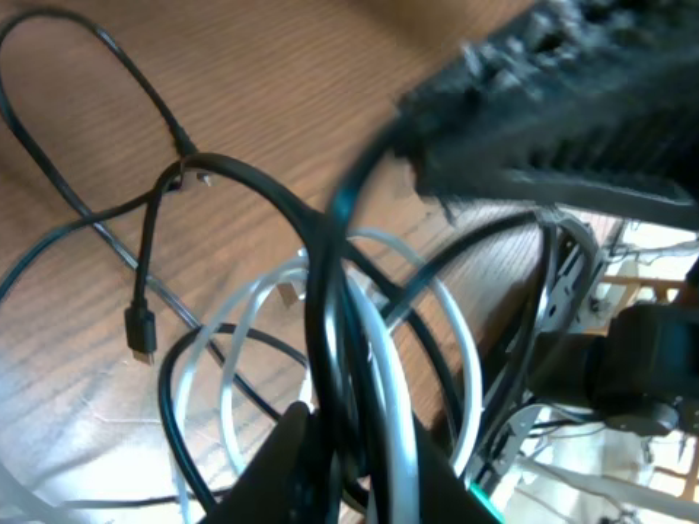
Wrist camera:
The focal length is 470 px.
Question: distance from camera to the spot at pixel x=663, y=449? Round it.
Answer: Approximately 285cm.

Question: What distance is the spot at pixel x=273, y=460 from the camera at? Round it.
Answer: Estimated at 7cm.

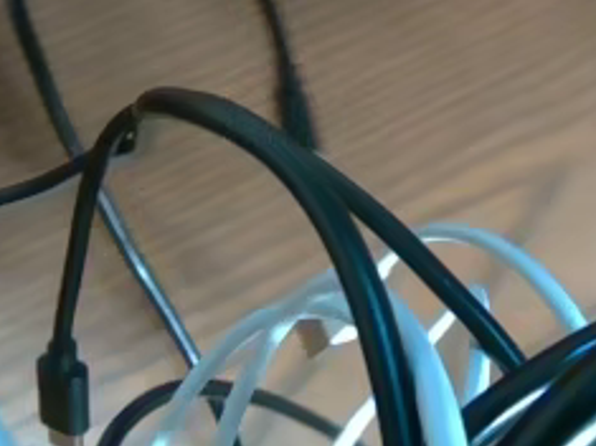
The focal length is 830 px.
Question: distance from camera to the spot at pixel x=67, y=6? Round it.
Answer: Approximately 26cm.

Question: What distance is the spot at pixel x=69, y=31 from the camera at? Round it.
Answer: Estimated at 26cm.

